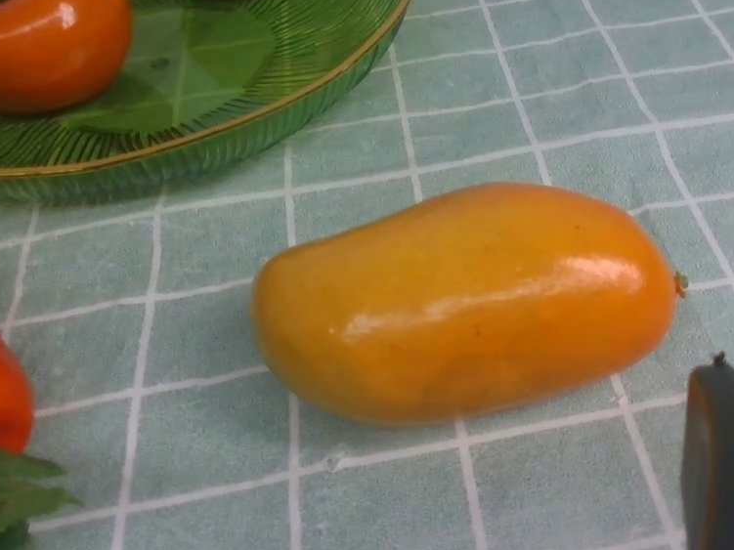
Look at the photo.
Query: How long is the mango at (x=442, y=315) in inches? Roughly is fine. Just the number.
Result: 4
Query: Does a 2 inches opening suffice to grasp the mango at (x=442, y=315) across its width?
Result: No
